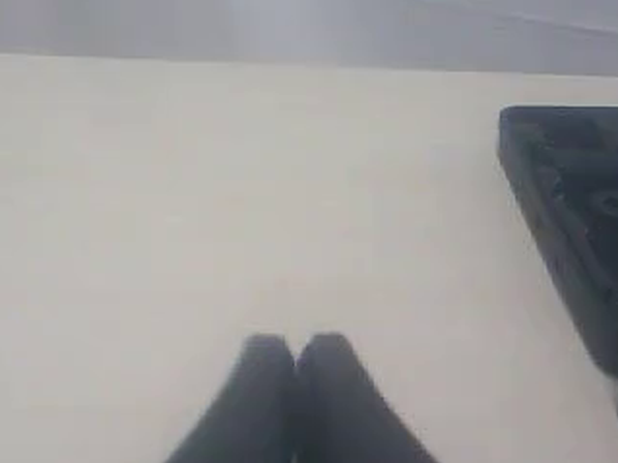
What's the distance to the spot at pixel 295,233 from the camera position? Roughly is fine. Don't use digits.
five hundred millimetres
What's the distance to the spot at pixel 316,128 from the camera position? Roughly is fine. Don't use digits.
five hundred ninety-seven millimetres
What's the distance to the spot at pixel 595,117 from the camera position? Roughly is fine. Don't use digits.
five hundred seventy millimetres
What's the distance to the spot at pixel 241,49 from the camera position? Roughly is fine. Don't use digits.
nine hundred eighty millimetres
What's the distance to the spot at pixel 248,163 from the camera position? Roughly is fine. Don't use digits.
five hundred fifty-seven millimetres
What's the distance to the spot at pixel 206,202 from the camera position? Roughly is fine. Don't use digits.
five hundred eighteen millimetres
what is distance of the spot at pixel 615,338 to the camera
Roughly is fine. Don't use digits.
four hundred three millimetres
